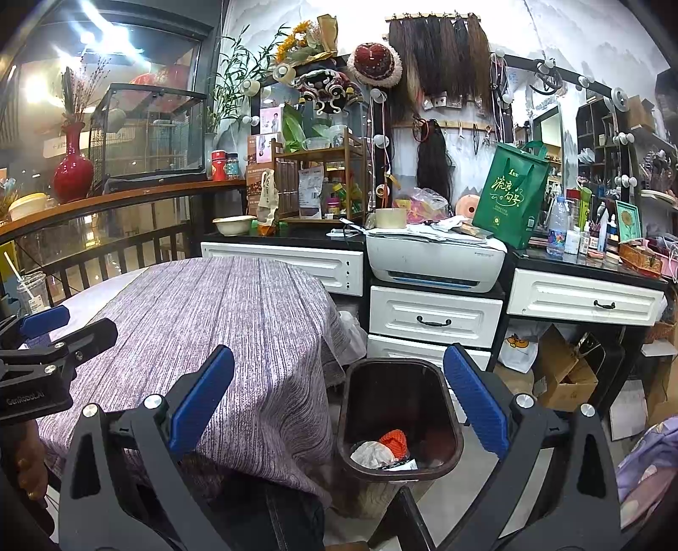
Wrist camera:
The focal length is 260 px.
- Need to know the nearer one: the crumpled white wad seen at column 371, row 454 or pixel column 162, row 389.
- Pixel column 162, row 389
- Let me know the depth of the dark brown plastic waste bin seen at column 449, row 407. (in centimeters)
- 41.0 cm
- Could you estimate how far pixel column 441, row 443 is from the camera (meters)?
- 0.397 m
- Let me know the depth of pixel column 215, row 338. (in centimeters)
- 35.4 cm
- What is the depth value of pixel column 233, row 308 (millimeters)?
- 453 mm
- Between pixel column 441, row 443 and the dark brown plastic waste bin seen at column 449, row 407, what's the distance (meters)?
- 0.077 m
